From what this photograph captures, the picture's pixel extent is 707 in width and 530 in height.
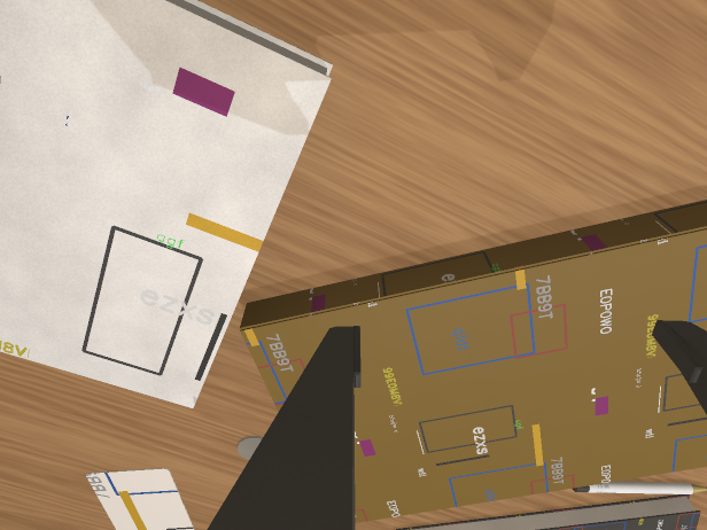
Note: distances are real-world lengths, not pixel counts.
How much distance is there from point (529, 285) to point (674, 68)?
0.332 ft

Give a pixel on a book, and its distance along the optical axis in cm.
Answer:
(129,176), 18.8 cm

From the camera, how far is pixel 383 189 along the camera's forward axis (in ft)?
0.73

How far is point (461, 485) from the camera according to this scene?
0.30m

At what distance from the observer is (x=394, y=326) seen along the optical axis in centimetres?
23.4

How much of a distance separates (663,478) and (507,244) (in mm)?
218

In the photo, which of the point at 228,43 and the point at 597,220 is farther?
the point at 597,220

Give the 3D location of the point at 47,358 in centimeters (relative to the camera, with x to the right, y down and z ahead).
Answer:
(-14.3, 4.4, 23.4)

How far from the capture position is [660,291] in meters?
0.23

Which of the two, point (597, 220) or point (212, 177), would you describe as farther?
point (597, 220)

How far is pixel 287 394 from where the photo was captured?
0.840ft

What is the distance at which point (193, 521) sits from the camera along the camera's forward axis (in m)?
0.35

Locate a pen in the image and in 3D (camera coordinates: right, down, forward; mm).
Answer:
[643,488], at (186, 143, 325)

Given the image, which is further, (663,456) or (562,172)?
(663,456)

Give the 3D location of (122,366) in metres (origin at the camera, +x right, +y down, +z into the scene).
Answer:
(-0.110, 0.048, 0.237)

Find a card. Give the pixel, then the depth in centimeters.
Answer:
(142, 503), 33.5 centimeters

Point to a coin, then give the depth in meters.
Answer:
[248,446], 0.305 meters

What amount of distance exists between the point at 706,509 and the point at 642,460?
0.376ft

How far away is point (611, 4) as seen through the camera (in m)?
0.18

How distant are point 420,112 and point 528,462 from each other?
20.5 cm

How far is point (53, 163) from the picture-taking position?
0.18m
